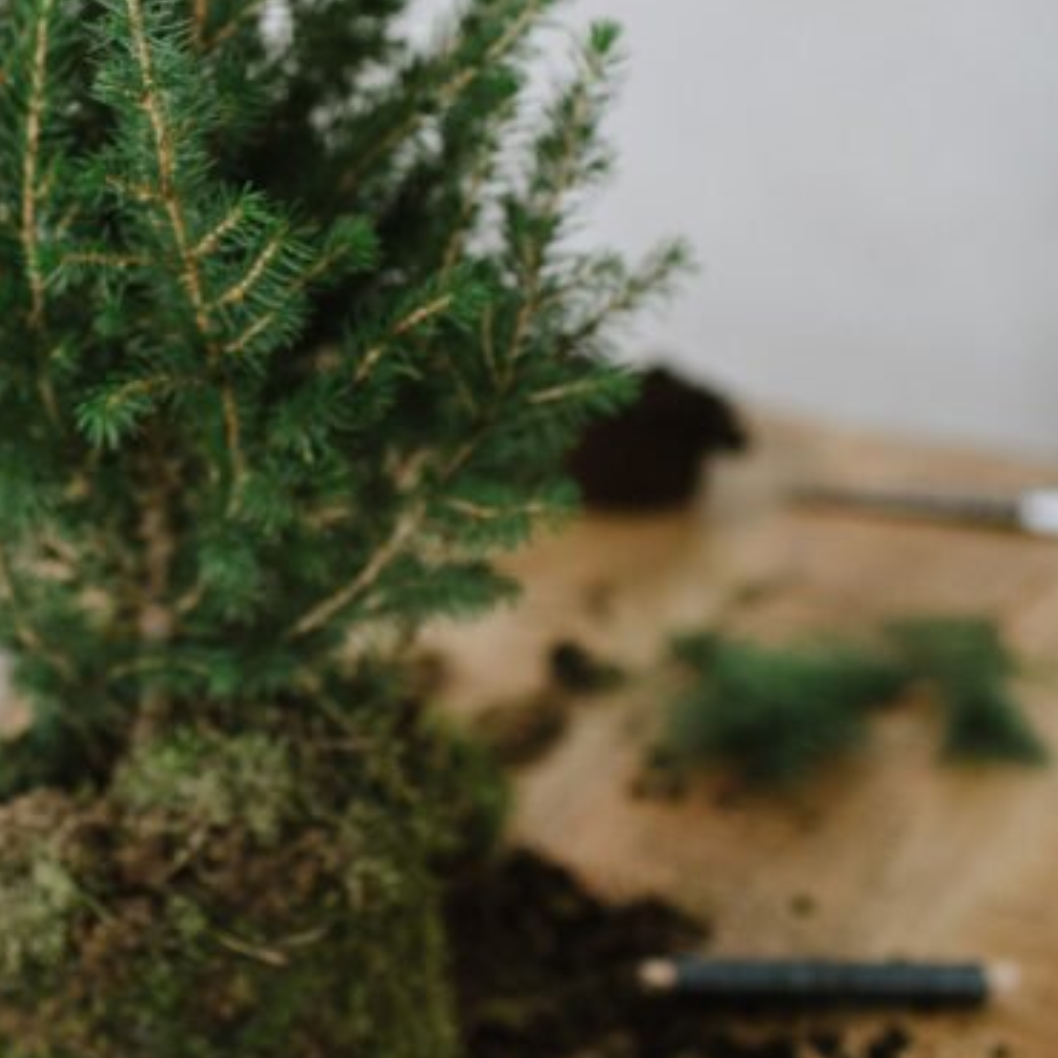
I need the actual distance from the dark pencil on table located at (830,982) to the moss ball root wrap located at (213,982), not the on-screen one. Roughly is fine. about 190 mm
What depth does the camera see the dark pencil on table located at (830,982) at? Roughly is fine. about 1010 mm
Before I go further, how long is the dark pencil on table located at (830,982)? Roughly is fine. about 89 mm
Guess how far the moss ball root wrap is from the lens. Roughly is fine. about 895 mm
